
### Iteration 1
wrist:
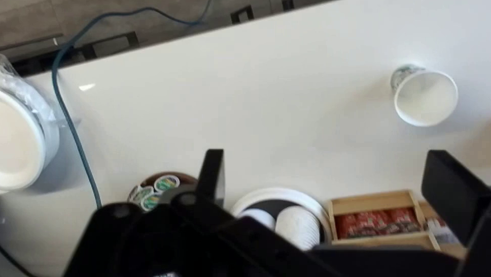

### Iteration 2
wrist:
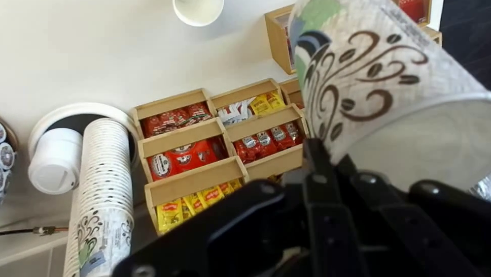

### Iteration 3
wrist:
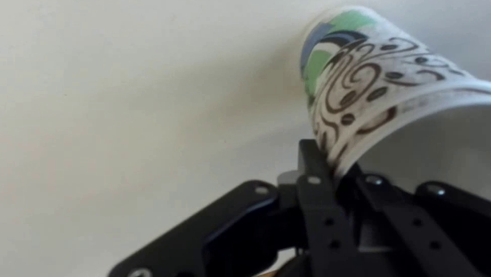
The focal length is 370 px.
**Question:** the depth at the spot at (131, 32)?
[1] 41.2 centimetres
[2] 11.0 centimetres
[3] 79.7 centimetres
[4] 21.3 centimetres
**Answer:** 4

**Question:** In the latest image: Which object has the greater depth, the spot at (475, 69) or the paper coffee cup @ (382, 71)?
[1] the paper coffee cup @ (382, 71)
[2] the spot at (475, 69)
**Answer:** 2

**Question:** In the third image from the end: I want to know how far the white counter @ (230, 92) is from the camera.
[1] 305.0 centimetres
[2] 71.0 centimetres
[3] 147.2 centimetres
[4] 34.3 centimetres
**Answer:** 2

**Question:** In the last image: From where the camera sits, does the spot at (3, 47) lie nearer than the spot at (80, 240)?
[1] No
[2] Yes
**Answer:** 2

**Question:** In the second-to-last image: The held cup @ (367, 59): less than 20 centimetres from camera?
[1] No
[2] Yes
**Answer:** 2

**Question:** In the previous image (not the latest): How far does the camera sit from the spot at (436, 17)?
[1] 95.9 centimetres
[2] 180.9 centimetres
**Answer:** 1

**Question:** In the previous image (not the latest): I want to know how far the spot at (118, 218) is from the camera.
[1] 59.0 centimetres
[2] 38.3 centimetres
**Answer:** 1

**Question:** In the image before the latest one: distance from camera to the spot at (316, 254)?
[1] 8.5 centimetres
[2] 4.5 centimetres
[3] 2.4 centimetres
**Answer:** 1

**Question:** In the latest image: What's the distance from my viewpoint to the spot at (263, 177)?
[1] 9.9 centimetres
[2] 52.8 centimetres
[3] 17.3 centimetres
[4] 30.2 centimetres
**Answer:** 4

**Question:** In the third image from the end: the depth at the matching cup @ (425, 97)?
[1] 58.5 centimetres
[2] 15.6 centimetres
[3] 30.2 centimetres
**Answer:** 1

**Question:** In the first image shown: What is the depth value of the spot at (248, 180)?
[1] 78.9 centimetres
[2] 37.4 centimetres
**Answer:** 1

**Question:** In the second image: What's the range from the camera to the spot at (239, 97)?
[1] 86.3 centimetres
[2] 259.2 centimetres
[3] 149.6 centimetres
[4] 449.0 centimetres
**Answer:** 1

